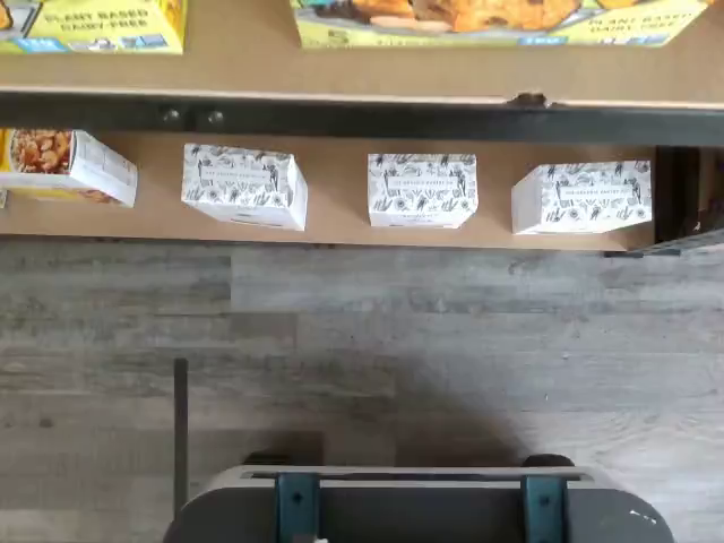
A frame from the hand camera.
Please report the distance between the lens and the surface at (43,475). I need it in centimetres. Round it. Number only. Answer: 101
Please report the distance between the lens and the surface at (524,235). I need it in centimetres. Round it. Number only. Answer: 94
Please report the distance between the lens and the surface at (615,408). I need it in centimetres. Round it. Number only. Answer: 100
Please report the distance between the lens and the surface at (224,424). I need it in centimetres. Round it. Number only. Answer: 101
Please report the distance between the lens and the surface at (472,250). I need it in centimetres. Round it. Number only. Answer: 101
Please report the distance between the lens and the surface at (698,63). I need it in centimetres. Round it. Number only. Answer: 29
